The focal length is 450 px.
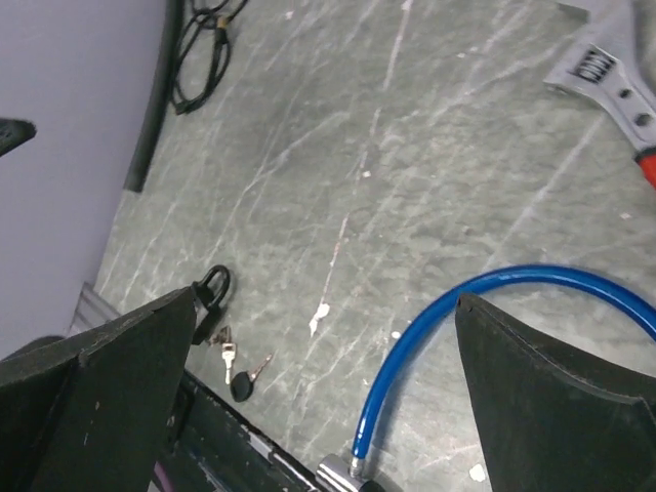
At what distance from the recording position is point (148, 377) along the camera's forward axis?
0.116 metres

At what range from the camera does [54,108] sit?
2.215ft

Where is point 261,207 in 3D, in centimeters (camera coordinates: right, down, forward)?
(-7.1, -4.1, 48.2)

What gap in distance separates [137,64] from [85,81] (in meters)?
0.090

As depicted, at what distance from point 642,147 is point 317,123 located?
0.944ft

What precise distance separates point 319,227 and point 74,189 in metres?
0.506

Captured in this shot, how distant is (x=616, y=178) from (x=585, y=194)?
0.018m

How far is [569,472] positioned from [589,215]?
0.233 metres

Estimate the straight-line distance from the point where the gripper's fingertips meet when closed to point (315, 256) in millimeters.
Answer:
265

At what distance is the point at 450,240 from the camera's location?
0.324 m

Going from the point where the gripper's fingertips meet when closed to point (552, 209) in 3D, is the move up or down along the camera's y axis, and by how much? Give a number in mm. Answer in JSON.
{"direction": "up", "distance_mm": 41}

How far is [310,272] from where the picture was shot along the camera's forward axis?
16.33 inches

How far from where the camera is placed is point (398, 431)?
32.3cm

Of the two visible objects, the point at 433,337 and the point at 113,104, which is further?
the point at 113,104

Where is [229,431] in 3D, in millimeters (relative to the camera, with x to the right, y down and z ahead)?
(-99, 185, 446)

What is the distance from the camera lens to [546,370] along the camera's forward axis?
8.1cm

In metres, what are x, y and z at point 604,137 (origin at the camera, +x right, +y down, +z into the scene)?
(0.171, -0.067, 0.268)

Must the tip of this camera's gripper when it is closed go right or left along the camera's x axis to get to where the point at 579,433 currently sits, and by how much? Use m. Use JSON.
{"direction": "right", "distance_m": 0.042}

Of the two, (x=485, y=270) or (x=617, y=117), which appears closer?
(x=617, y=117)

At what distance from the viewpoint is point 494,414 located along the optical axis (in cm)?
10.8

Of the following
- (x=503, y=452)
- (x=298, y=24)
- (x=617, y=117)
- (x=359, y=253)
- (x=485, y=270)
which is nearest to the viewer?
(x=503, y=452)

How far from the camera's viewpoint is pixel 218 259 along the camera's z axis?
0.518 meters

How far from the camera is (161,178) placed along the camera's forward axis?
658 mm

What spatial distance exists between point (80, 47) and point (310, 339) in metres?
0.606

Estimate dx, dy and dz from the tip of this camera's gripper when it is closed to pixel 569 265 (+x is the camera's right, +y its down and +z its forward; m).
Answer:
(0.149, -0.006, 0.118)

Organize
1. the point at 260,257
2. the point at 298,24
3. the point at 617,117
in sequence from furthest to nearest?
the point at 298,24 > the point at 260,257 > the point at 617,117

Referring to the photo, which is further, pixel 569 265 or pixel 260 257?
pixel 260 257
